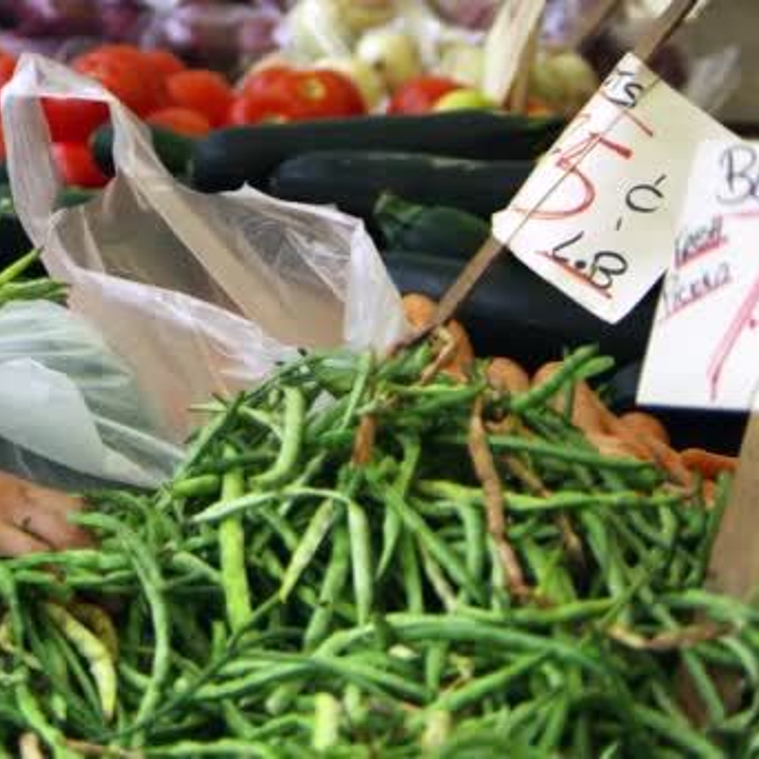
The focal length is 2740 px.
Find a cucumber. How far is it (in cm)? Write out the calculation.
Position in the image: (367, 134)
Edges: (194, 156), (562, 125)
Apparent span = sqrt((562 - 194)^2 + (156 - 125)^2) = 369 px
Real span ≈ 31.1 cm
Depth = focal length * real span / apparent span = 2740 * 31.1 / 369 = 230.9 cm
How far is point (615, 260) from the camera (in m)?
1.317
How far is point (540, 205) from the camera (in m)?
1.320
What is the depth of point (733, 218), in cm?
120.9
